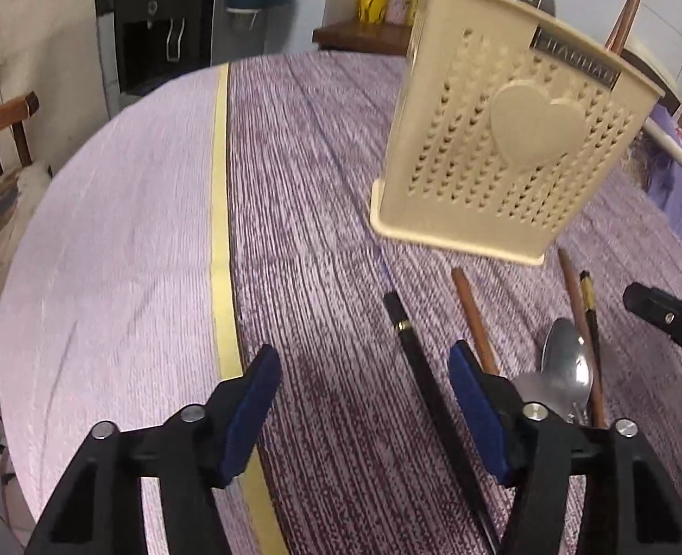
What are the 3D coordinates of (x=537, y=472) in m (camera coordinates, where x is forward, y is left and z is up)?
(0.052, -0.040, -0.041)

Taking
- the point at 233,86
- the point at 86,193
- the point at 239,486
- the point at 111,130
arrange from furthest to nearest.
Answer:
1. the point at 233,86
2. the point at 111,130
3. the point at 86,193
4. the point at 239,486

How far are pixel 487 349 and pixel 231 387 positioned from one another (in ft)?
0.432

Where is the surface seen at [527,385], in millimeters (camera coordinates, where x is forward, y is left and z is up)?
(154, -100, -60)

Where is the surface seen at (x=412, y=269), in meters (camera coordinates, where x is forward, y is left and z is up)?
(0.194, -0.042, 0.004)

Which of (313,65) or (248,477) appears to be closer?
(248,477)

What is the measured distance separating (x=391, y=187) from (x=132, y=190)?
0.184 meters

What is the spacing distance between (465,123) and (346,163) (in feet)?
0.419

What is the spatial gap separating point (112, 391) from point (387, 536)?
0.137 meters

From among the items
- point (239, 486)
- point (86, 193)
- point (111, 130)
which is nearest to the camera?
point (239, 486)

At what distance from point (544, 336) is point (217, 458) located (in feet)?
0.624

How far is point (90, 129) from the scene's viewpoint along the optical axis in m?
0.634

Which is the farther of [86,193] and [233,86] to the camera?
[233,86]

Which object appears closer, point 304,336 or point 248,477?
point 248,477

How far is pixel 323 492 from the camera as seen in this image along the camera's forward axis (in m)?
0.116

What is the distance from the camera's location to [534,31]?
95 mm

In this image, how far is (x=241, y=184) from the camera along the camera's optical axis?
0.221 m

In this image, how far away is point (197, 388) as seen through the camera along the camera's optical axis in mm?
135

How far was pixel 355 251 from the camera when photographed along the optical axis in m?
0.195

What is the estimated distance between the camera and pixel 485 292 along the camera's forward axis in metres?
0.191

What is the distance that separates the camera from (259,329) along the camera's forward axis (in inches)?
6.23

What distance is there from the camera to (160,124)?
262 mm

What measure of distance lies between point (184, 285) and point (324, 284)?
0.076m
